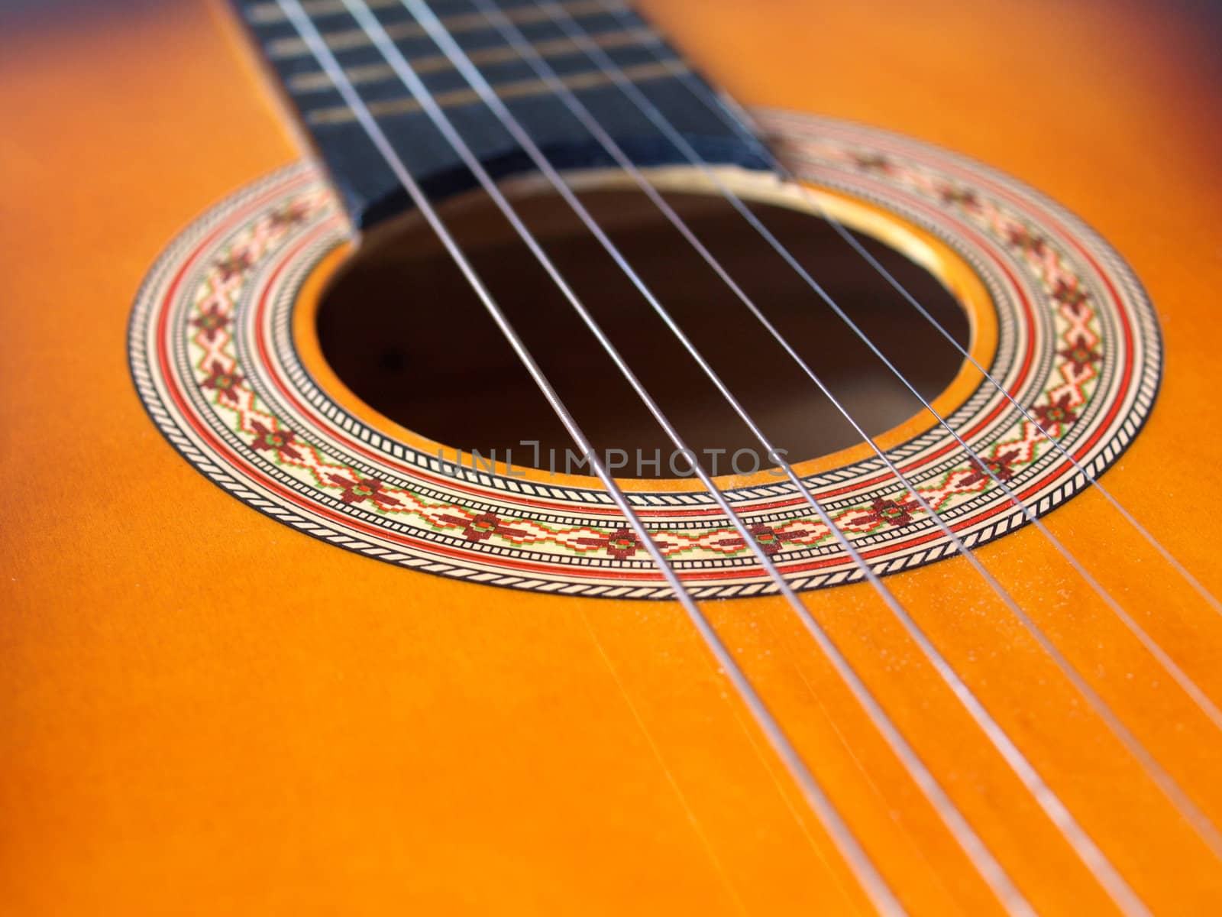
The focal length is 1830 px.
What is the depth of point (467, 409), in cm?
23.2
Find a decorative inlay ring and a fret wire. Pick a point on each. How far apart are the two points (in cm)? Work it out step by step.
Decorative inlay ring: pixel (584, 536), depth ~ 20.8 cm
Fret wire: pixel (502, 92), depth ~ 28.2 cm
Gap in the image plane ~ 6.7 cm
Depth gap = 28.2 - 20.8 = 7.4 cm
Straight-line distance = sqrt(gap in the image plane**2 + depth gap**2) = sqrt(6.7**2 + 7.4**2) = 10.0 cm
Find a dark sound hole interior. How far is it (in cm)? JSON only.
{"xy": [499, 405], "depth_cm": 23.2}
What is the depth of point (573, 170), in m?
0.27
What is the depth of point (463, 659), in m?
0.20
